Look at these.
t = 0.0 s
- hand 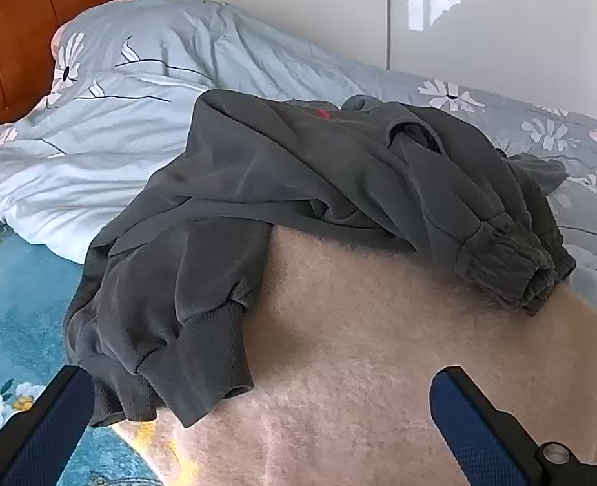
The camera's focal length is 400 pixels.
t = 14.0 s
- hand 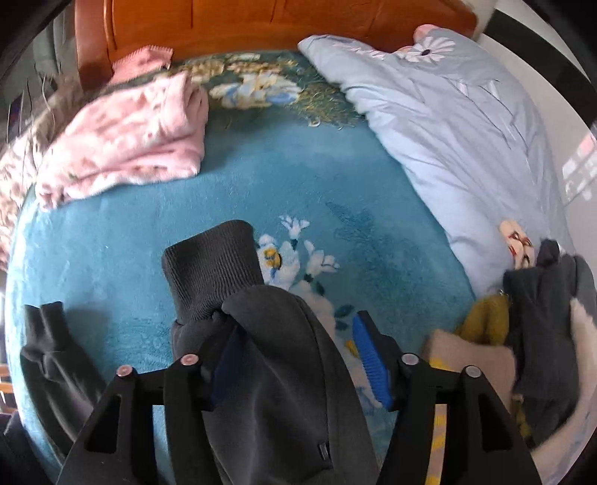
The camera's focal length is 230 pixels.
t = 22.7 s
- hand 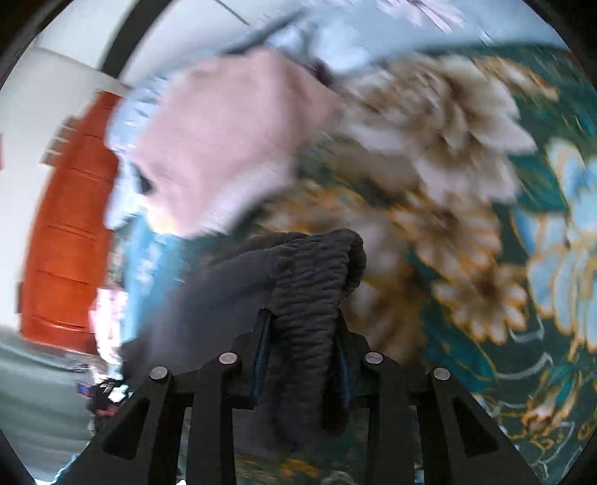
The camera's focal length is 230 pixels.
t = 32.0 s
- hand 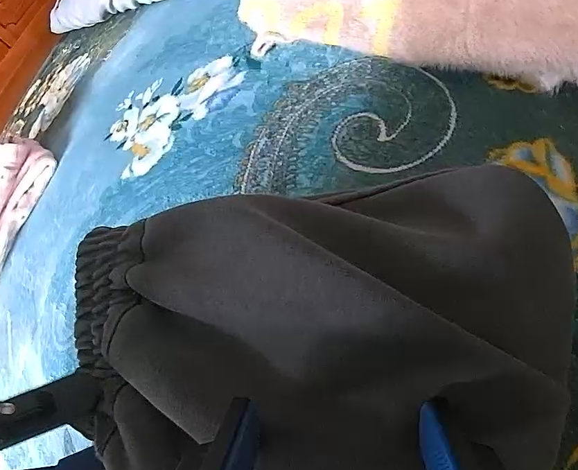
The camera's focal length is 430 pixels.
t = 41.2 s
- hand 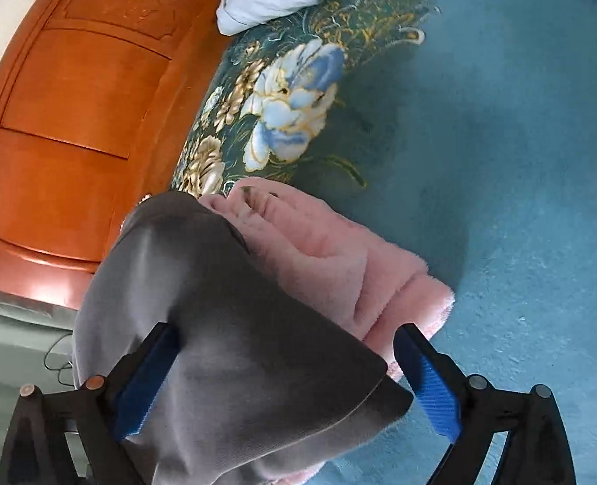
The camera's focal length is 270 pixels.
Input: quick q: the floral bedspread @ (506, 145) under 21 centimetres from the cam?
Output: Yes.
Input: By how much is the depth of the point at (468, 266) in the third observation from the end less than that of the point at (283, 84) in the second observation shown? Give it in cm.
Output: 29.6
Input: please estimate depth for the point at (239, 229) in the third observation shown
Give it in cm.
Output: 29.7
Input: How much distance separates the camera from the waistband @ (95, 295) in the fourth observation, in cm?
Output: 18.1
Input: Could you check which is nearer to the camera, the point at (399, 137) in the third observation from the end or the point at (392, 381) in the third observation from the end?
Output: point at (392, 381) in the third observation from the end
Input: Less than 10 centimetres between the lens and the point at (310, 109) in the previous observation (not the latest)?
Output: No.
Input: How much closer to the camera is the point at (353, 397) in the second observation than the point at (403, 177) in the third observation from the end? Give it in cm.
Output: 8.9
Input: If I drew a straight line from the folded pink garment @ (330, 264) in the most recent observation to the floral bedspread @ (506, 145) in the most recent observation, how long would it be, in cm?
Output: 13.6
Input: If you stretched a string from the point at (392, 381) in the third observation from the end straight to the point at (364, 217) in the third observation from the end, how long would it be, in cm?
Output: 15.8
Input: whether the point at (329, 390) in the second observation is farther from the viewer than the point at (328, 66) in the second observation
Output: No.
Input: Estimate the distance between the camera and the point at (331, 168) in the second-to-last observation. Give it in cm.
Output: 26.5
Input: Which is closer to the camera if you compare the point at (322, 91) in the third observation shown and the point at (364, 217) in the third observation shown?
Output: point at (364, 217) in the third observation shown
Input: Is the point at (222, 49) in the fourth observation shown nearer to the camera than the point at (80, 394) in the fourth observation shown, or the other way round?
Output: point at (80, 394) in the fourth observation shown
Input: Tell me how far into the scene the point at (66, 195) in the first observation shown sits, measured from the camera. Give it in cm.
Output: 53.8
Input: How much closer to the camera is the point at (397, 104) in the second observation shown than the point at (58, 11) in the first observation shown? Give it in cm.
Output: 56.7
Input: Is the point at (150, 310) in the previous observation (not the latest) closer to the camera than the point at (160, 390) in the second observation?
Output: No.
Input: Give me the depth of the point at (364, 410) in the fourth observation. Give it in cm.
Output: 12.1
